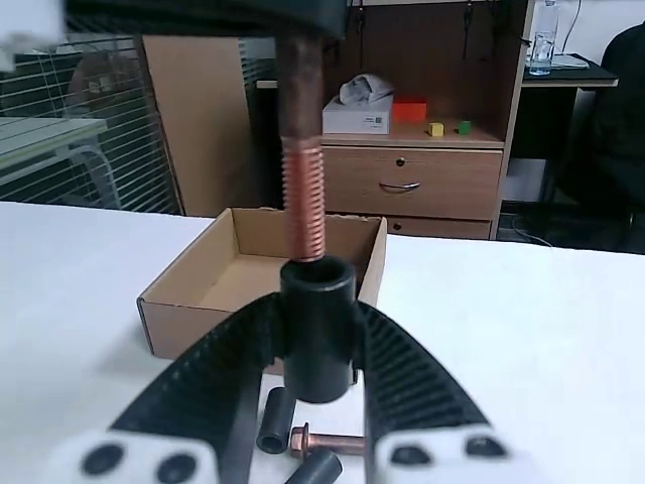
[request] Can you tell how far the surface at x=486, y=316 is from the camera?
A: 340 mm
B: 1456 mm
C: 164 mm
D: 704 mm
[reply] A
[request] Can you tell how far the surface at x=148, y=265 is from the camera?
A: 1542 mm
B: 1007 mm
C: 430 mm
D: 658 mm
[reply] C
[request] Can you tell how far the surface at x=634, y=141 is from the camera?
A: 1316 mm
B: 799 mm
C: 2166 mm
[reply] A
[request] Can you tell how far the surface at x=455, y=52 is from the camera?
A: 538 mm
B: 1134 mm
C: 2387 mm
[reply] B
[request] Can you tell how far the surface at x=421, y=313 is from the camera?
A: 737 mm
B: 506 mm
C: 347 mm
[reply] C
